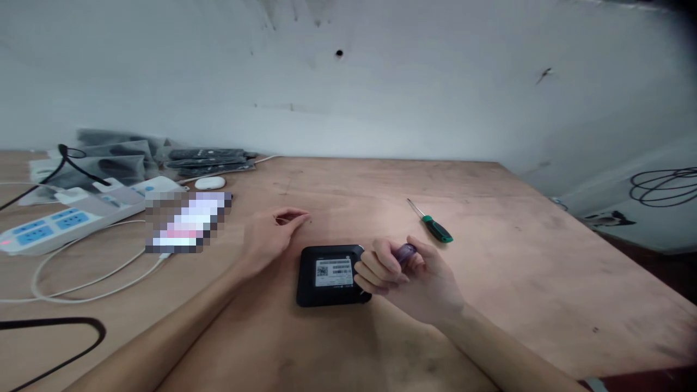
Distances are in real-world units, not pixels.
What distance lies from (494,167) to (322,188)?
0.617 meters

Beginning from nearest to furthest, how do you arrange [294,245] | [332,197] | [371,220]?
[294,245] < [371,220] < [332,197]

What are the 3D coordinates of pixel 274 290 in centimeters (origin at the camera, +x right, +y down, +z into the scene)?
(-11.4, 19.2, 26.6)

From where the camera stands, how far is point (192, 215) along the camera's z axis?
13.86 inches

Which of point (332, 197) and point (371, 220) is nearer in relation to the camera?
point (371, 220)

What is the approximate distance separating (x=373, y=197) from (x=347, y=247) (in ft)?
0.585

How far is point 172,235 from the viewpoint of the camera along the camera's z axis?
334mm

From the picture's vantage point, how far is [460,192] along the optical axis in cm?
47.9

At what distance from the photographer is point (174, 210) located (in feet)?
1.108

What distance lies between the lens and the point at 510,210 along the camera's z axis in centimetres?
44.4

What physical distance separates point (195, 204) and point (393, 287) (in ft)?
1.361

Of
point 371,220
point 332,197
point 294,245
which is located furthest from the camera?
point 332,197

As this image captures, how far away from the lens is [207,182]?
40.7 centimetres

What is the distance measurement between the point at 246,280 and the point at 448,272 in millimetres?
248

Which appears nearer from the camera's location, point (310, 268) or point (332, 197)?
point (310, 268)

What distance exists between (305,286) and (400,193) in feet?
1.113

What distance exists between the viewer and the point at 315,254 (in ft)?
0.962

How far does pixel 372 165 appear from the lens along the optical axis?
0.536 meters

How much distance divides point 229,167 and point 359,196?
348mm

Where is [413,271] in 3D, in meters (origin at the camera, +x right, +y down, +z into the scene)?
(0.082, 0.122, 0.214)

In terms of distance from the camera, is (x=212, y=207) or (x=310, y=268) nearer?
(x=310, y=268)

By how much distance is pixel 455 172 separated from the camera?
55.3 centimetres

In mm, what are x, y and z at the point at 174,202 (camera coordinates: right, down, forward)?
(-342, 13, 337)
